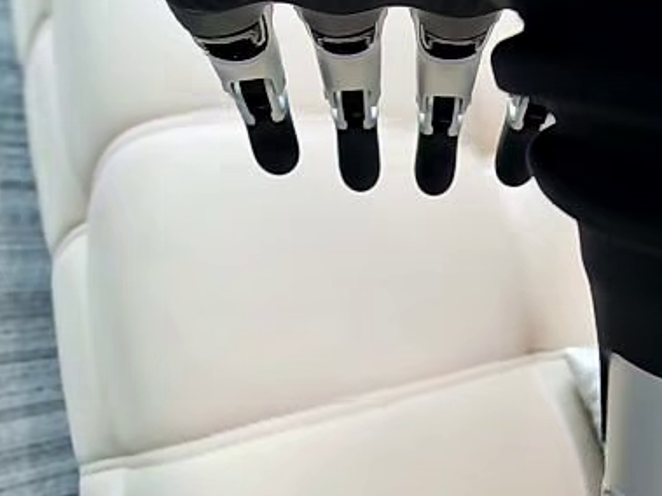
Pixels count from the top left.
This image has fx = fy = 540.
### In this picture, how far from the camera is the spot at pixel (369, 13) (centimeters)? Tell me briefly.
Estimated at 12.1 cm.

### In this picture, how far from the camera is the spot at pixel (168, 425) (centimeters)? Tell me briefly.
Estimated at 32.7 cm.

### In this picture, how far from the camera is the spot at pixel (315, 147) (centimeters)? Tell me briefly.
Estimated at 37.3 cm.

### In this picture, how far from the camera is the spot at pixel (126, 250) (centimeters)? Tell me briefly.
Estimated at 35.9 cm.

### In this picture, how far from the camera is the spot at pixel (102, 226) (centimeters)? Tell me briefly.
Estimated at 38.4 cm.

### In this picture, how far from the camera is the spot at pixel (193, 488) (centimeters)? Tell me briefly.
Estimated at 31.2 cm.

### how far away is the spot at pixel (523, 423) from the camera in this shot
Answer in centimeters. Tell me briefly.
The depth is 40.1 cm.

